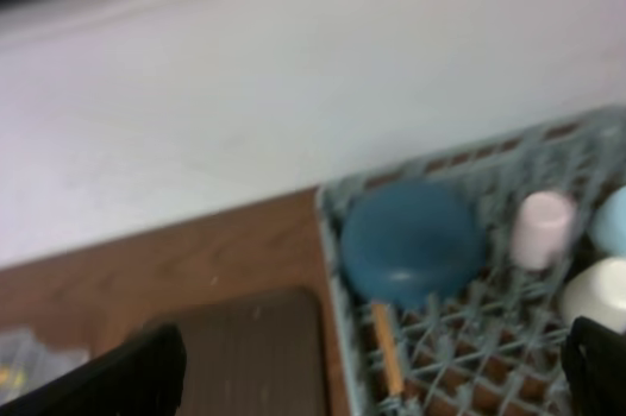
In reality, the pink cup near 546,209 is 6.4 cm wide.
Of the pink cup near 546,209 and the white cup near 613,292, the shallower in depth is the white cup.
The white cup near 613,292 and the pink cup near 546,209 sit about 12.6 cm from each other.
